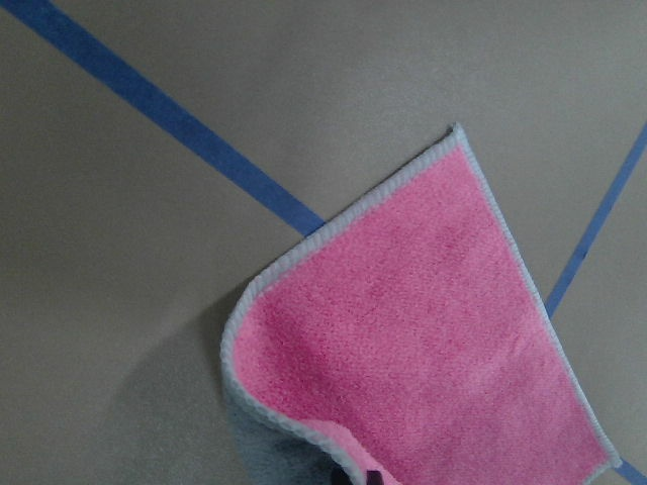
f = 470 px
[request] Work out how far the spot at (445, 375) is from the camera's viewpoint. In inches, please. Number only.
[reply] 9.0
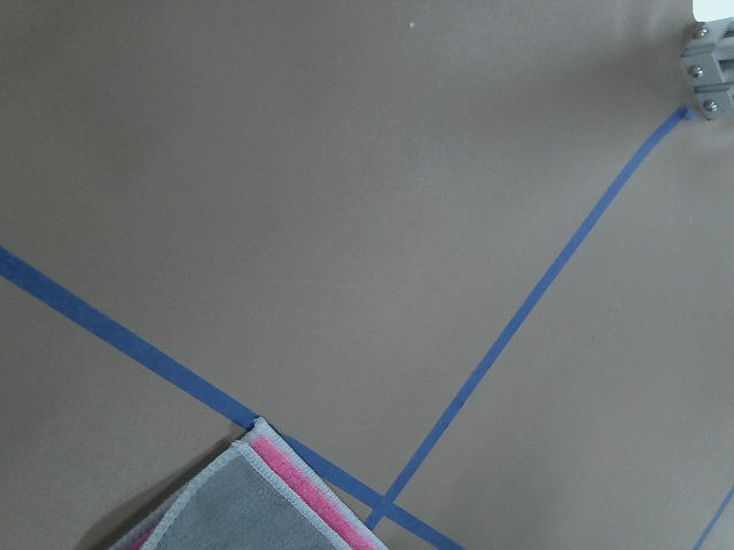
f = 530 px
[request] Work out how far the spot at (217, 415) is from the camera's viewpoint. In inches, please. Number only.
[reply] 11.1
